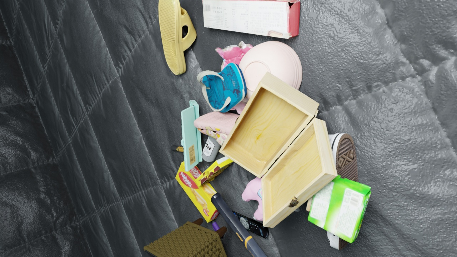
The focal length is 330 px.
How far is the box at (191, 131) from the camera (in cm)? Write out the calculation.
Opposite edges: (189, 101), (193, 167)
Actual span ~ 20.0 cm
Apparent span = sqrt((193 - 189)**2 + (167 - 101)**2) = 66 px
Depth = focal length * actual span / apparent span = 330 * 20.0 / 66 = 100.0 cm
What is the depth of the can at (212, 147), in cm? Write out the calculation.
Opposite edges: (215, 139), (205, 161)
Actual span ~ 7.2 cm
Apparent span = sqrt((215 - 205)**2 + (161 - 139)**2) = 24 px
Depth = focal length * actual span / apparent span = 330 * 7.2 / 24 = 99.0 cm
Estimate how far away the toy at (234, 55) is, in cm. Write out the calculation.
Opposite edges: (220, 56), (253, 46)
Actual span ~ 8.4 cm
Apparent span = sqrt((253 - 220)**2 + (56 - 46)**2) = 34 px
Depth = focal length * actual span / apparent span = 330 * 8.4 / 34 = 81.5 cm
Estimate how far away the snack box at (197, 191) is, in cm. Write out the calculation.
Opposite edges: (180, 164), (218, 216)
Actual span ~ 21.3 cm
Apparent span = sqrt((218 - 180)**2 + (216 - 164)**2) = 64 px
Depth = focal length * actual span / apparent span = 330 * 21.3 / 64 = 109.8 cm
